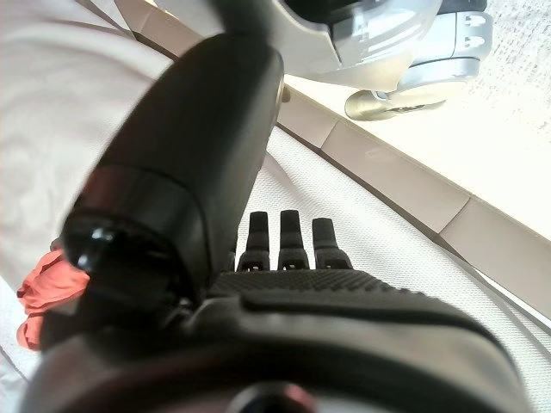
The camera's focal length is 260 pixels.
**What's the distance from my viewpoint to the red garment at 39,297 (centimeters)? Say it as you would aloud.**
thirty-seven centimetres

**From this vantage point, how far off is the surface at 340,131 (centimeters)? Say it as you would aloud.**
forty-seven centimetres

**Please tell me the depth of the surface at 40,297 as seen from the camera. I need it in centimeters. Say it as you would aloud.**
thirty-seven centimetres

